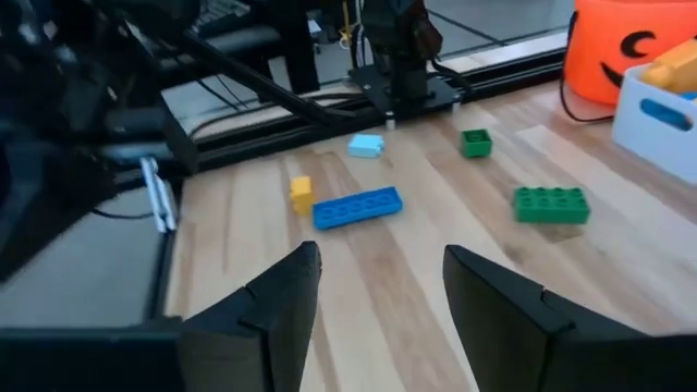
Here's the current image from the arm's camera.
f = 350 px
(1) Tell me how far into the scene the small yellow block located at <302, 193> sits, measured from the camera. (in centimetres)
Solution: 39.0
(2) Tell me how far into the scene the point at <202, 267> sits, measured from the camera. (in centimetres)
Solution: 36.8
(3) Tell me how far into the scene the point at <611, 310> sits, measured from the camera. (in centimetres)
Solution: 27.5
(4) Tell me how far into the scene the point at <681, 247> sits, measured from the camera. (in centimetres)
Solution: 30.9
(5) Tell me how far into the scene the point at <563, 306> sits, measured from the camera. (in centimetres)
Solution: 6.7
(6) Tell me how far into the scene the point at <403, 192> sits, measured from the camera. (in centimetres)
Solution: 41.8
